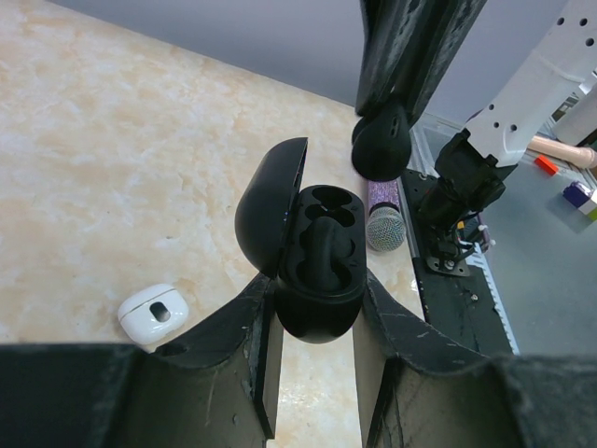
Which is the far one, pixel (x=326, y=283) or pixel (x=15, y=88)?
pixel (x=15, y=88)
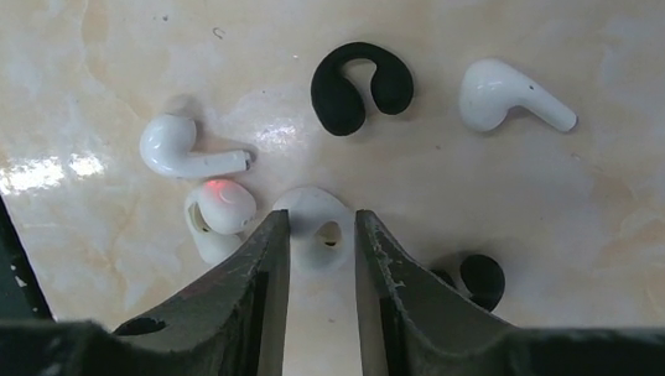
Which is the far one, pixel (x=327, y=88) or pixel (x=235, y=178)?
pixel (x=235, y=178)
